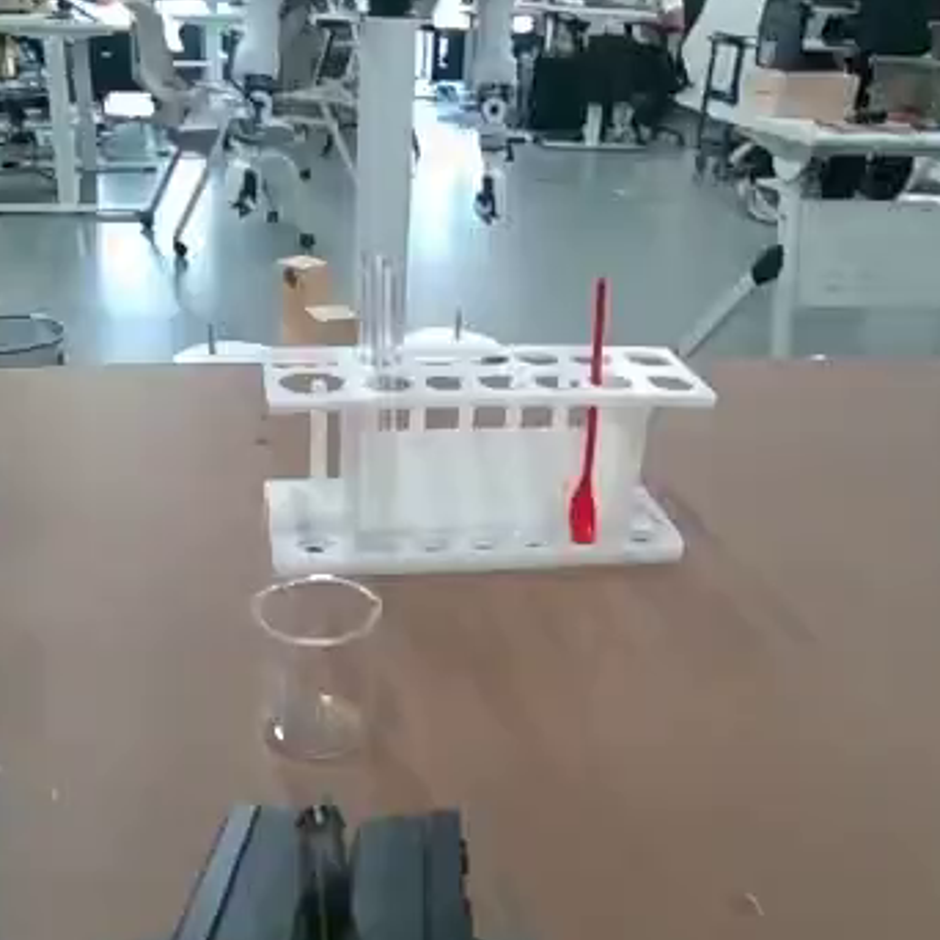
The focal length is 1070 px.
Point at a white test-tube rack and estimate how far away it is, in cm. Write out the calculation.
Position in the image: (454, 452)
Edge pixels: (488, 353), (491, 570)
Span in pixels = sqrt((491 - 488)**2 + (570 - 353)**2) = 217 px
Real span ~ 11.1 cm
Distance from the camera = focal length * real span / span in pixels = 1070 * 11.1 / 217 = 54.7 cm
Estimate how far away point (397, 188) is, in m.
2.28
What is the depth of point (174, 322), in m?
3.26
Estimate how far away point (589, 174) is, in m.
5.78
